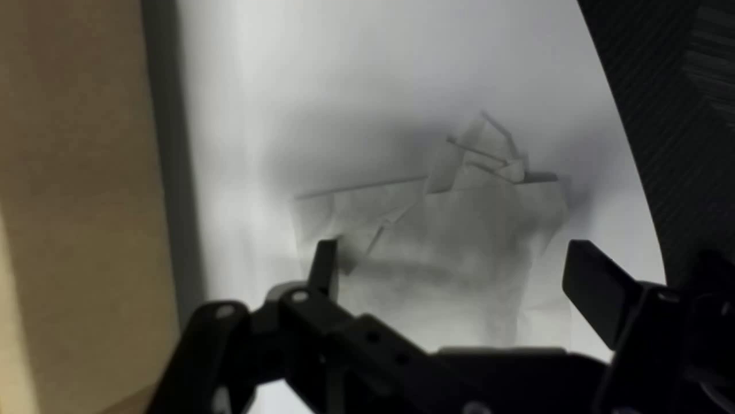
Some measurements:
[request] Please identify which of the thin whitish creased sheet located at 436,230 and the point at 78,336 is nearest the camera.
(A) the point at 78,336
(B) the thin whitish creased sheet located at 436,230
[reply] A
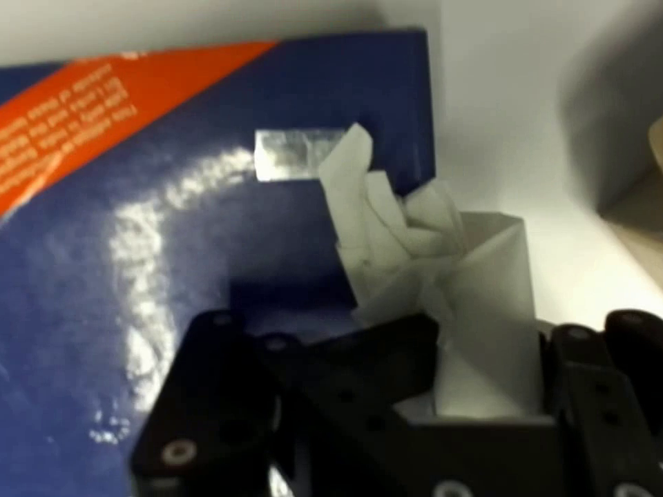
[request] Please identify which of the point at 465,372 and the point at 592,101 is nearest the camera.
(A) the point at 592,101
(B) the point at 465,372
[reply] B
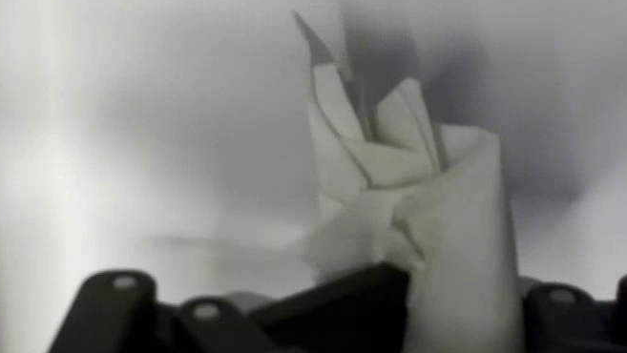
[request] Please identify which of the point at 340,17 and the point at 395,217 is nearest the camera.
(A) the point at 340,17
(B) the point at 395,217
[reply] B
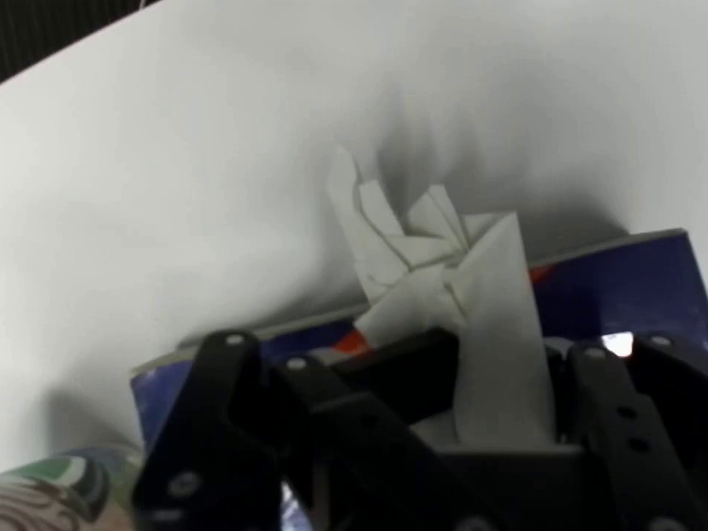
[request] Please identify which of the point at 606,175 and the point at 612,358 is nearest the camera.
(A) the point at 612,358
(B) the point at 606,175
[reply] A
